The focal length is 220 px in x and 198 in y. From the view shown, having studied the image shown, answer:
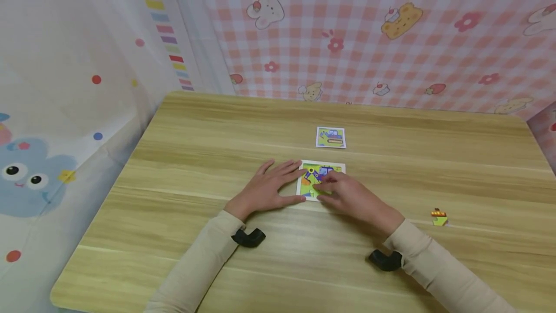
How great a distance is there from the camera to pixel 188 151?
0.555 m

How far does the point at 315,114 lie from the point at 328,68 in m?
0.136

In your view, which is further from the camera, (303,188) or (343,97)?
(343,97)

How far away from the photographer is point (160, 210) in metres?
0.477

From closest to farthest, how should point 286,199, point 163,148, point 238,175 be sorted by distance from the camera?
1. point 286,199
2. point 238,175
3. point 163,148

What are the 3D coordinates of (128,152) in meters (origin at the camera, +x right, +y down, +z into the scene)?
(-0.403, -0.012, 0.577)

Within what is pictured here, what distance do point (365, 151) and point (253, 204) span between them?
0.313m

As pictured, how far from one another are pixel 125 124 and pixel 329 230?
56.4 centimetres

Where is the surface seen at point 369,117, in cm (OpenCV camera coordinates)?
(24.6, -11.9, 59.5)

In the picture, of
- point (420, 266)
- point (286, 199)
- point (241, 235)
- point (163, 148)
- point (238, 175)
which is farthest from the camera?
point (163, 148)

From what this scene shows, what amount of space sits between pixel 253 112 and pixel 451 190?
527 millimetres

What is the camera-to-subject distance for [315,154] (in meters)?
0.540

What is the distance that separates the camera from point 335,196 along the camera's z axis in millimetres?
435

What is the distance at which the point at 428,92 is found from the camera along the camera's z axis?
55.3 cm

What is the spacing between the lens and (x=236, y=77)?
1.927 feet

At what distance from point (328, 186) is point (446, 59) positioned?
399 mm

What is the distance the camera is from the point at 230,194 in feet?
1.600

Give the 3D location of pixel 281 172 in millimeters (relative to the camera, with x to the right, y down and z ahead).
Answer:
(3, 40, 488)

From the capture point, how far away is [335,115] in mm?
604

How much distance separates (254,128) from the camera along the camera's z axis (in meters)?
0.593

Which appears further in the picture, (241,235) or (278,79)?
(278,79)

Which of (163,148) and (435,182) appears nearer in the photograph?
(435,182)

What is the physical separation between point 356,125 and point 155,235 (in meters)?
0.556
